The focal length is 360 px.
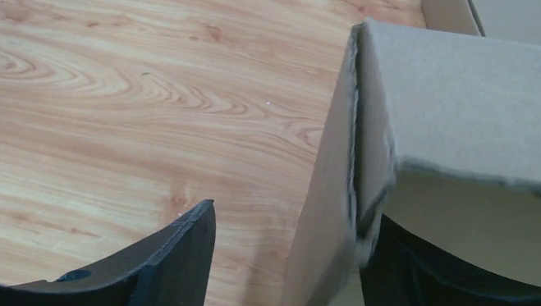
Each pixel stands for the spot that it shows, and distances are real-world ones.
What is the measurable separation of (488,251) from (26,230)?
0.269m

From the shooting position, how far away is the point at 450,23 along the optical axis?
0.316m

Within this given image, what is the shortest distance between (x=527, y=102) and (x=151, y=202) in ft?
0.744

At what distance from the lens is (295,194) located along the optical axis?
26.3cm

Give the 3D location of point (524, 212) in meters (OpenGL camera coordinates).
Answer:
(0.075, -0.018, -0.100)

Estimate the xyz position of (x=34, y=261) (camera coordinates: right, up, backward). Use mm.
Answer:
(-152, -70, -231)

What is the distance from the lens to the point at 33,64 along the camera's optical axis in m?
0.316

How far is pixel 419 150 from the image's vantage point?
0.325 ft

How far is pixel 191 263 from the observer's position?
111 mm

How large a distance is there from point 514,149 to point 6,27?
1.337 feet

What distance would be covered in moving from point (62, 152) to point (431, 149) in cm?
26.6

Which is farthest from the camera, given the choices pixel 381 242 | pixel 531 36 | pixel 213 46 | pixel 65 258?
pixel 213 46

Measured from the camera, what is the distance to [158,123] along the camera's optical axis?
0.290 metres

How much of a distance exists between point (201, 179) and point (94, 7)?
8.67 inches

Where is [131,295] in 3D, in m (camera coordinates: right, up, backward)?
(-0.027, -0.028, -0.069)

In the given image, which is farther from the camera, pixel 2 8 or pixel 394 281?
pixel 2 8

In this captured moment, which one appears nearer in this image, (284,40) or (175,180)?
(175,180)

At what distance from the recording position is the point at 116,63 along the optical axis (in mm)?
321

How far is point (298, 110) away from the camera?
0.996 ft

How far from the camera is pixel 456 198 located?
10.2 cm

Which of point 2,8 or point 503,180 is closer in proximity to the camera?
point 503,180

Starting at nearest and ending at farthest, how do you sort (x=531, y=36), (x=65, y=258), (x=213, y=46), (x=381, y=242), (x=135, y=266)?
(x=135, y=266) < (x=381, y=242) < (x=65, y=258) < (x=531, y=36) < (x=213, y=46)

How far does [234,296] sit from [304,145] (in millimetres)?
126
